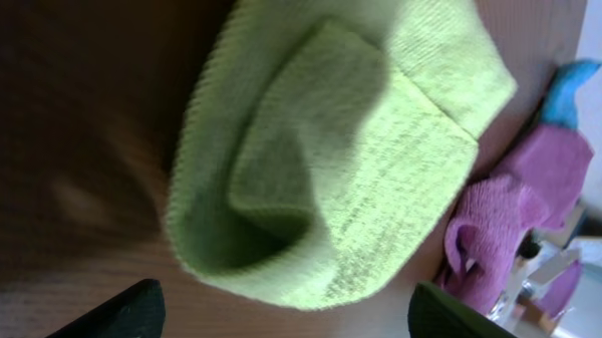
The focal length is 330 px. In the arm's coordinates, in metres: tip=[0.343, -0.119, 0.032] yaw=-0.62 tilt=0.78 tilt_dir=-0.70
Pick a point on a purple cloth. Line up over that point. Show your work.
Purple cloth: pixel (523, 200)
Going straight down, the gripper lands at: (269, 287)
Gap right in the image ≈ 0.378 m
Gap up in the image ≈ -0.126 m (measured parallel to the ground, though from here the point appears above the landing spot)
Image right, in the arm's axes = (cos(yaw), sin(yaw)) = (cos(-0.62), sin(-0.62)) = (0.814, -0.581)
Image up, in the arm's axes = (-sin(yaw), cos(yaw)) = (0.581, 0.814)
Move = gap right * image right + gap up * image up = 0.378 * (0.814, -0.581) + (-0.126) * (0.581, 0.814) = (0.234, -0.322) m
Target = tip + move = (0.343, -0.119) + (0.234, -0.322) = (0.577, -0.441) m
Distance to move = sqrt(0.234^2 + (-0.322)^2) = 0.398 m
Lined up to begin with (within 0.02 m)? 0.398 >= 0.02, so no
